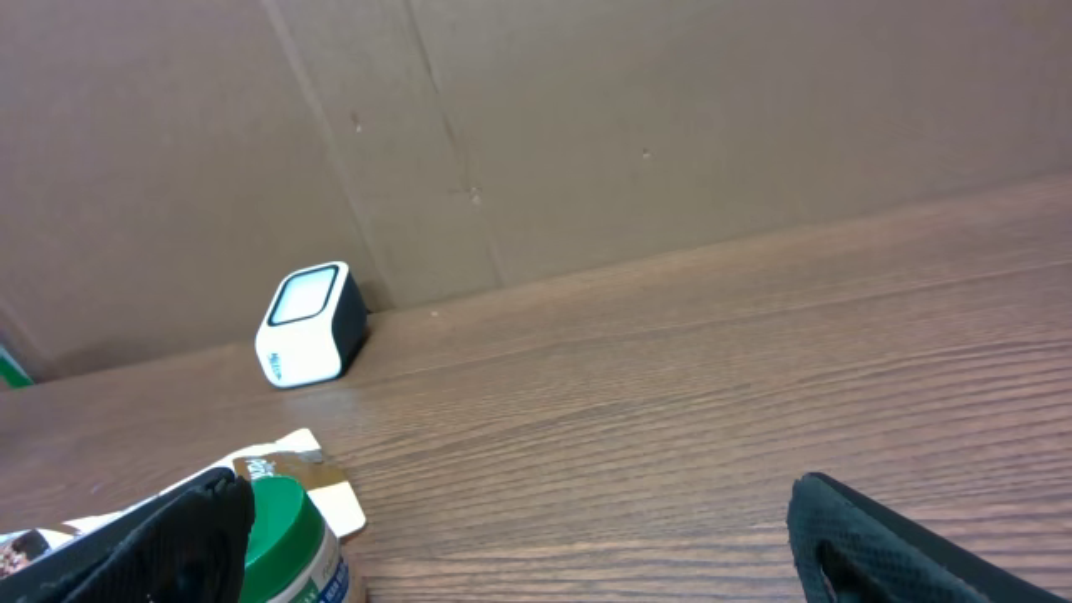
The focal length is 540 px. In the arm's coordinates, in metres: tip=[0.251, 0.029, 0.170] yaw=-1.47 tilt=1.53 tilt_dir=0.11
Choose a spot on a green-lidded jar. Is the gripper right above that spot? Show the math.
Green-lidded jar: at (295, 563)
Where the gripper would land: below the picture
Error right in the picture ≈ -0.149 m
Error up in the picture ≈ 0.100 m
Picture right, in the arm's axes = (cos(yaw), sin(yaw)) = (cos(-1.47), sin(-1.47)) = (0.101, -0.995)
Picture up, in the arm's axes = (-sin(yaw), cos(yaw)) = (0.995, 0.101)
Move = error right × picture right + error up × picture up = -0.149 × (0.101, -0.995) + 0.100 × (0.995, 0.101) = (0.084, 0.158) m
Goal = tip + move = (0.251, 0.029) + (0.084, 0.158) = (0.335, 0.187) m
Length of the move = √(0.084² + 0.158²) = 0.179 m
Lined up (within 0.02 m)? 0.179 ≥ 0.02, so no
